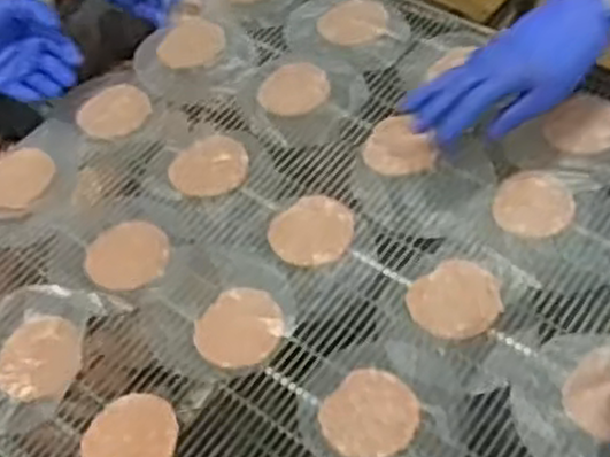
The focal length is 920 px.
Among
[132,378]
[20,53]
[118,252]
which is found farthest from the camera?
[20,53]

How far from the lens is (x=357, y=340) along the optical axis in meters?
0.725

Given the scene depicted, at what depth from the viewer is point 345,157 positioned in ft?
2.758

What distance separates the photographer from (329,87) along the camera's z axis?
0.890 meters

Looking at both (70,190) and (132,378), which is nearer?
(132,378)

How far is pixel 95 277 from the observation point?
29.81 inches

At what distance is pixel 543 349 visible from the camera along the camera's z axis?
73.0 cm

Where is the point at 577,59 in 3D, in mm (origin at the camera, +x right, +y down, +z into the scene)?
(229, -144, 800)

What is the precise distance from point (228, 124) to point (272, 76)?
0.082 m

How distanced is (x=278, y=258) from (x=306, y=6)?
31.8 centimetres

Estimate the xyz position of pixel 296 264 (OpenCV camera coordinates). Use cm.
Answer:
(-0.7, 3.0, 77.0)

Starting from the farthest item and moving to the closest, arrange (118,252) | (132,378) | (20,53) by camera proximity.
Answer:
(20,53)
(118,252)
(132,378)

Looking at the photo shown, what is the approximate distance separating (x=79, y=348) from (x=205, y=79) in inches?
12.75

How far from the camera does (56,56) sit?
88.8 cm

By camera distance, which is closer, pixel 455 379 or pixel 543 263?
pixel 455 379

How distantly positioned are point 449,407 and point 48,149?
1.408 feet

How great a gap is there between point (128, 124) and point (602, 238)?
0.429 m

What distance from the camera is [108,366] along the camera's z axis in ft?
2.325

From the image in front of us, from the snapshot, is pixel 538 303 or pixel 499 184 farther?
pixel 499 184

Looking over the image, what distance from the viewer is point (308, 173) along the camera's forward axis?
82.6 centimetres

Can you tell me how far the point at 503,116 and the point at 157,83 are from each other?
0.334 meters

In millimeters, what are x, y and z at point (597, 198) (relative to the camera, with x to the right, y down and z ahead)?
(247, -27, 813)

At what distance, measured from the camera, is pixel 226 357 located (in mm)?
715
